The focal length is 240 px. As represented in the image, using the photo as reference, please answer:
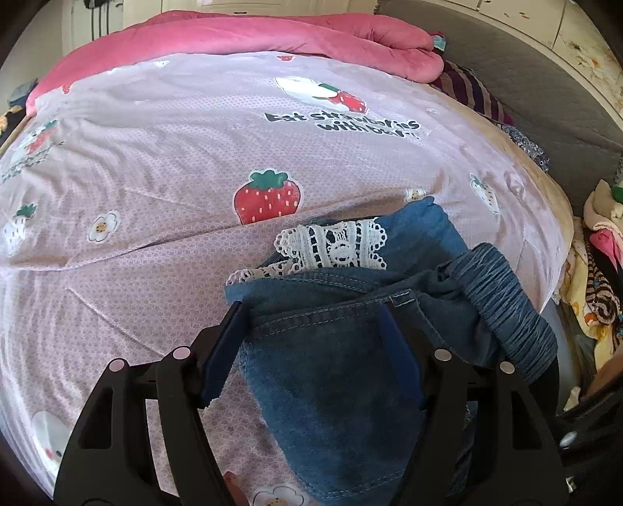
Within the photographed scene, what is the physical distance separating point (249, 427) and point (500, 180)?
0.498m

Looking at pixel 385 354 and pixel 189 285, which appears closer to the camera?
pixel 385 354

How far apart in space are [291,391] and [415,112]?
0.480 metres

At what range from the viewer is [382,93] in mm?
402

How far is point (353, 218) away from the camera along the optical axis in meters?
0.196

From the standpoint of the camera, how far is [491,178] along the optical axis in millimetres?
316

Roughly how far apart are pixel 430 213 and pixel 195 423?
180mm

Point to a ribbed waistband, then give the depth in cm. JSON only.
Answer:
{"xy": [506, 304], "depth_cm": 9.1}

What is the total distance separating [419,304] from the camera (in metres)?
0.113

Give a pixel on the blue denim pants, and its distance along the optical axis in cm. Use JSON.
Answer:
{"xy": [343, 373], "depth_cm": 9.2}

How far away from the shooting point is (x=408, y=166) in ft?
0.872

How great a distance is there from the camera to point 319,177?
22.0 cm

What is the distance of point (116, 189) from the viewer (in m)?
0.167

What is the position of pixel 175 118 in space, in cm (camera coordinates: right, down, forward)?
(-17.1, -16.4, 23.5)

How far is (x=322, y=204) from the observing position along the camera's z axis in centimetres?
20.1

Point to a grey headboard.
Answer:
(525, 90)

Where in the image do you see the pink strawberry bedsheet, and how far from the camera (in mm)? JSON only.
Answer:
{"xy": [155, 155], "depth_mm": 196}

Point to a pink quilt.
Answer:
(272, 35)

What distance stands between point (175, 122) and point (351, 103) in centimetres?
27.3

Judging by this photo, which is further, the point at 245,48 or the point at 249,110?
the point at 245,48

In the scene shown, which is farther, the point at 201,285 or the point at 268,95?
the point at 268,95

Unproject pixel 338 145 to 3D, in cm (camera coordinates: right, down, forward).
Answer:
(3.1, -11.8, 25.7)
